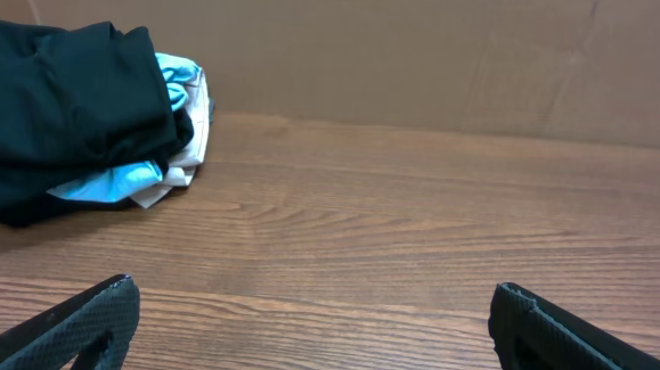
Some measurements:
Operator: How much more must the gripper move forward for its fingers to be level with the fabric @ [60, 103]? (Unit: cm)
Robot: 23.8 cm
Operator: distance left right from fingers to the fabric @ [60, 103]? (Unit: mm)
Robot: Left: 222 mm
